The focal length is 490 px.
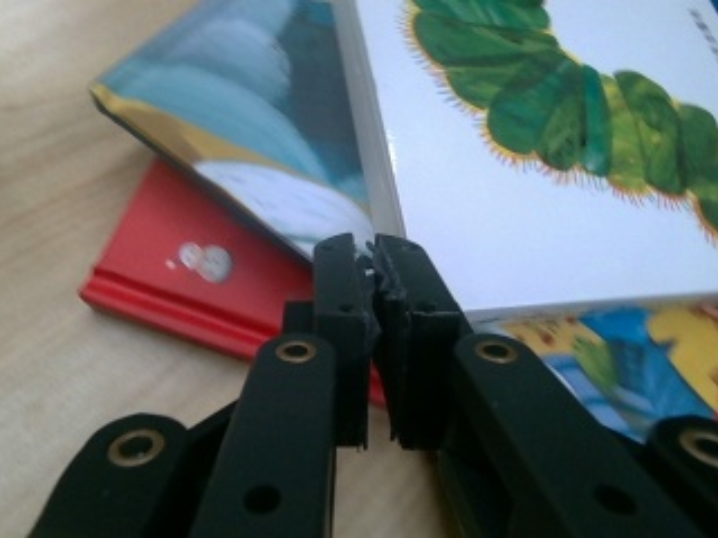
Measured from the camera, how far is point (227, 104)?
124 millimetres

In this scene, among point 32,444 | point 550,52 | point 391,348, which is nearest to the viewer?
point 391,348

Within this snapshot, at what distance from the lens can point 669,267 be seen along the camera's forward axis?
131mm

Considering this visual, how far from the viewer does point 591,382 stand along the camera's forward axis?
0.124 m

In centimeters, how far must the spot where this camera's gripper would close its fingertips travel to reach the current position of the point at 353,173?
3.0

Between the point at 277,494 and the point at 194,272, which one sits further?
the point at 194,272

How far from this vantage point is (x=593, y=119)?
131 mm

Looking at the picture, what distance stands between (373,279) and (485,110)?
0.177 feet

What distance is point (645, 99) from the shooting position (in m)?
0.149

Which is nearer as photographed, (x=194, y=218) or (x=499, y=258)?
(x=499, y=258)

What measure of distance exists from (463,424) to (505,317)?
0.113 ft

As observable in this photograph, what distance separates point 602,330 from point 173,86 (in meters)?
0.127

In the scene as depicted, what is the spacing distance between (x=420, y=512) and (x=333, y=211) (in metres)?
0.081

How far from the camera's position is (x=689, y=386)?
5.17 inches

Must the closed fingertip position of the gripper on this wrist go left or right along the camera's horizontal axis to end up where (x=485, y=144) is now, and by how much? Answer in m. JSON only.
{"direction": "right", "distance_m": 0.029}

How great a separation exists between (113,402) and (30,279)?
0.132 ft

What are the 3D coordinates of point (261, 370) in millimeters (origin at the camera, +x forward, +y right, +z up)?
(67, -14, -14)

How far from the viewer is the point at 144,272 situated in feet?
0.394

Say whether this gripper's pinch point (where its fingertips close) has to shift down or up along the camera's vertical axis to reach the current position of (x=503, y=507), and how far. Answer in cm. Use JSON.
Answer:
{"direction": "down", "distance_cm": 3.1}

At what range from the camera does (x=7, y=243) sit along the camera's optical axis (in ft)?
0.403

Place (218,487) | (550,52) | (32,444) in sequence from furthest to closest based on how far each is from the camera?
1. (550,52)
2. (32,444)
3. (218,487)

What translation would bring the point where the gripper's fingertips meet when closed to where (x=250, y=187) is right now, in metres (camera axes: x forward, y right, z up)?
(0.005, -0.026, 0.022)

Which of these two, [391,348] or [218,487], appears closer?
[218,487]

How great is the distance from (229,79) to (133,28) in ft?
0.204

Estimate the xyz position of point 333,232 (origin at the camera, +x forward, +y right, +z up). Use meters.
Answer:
(0.118, -0.006, 0.009)

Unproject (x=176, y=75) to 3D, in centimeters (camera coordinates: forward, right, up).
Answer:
(12.3, -4.8, 5.0)

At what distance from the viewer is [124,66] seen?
119mm
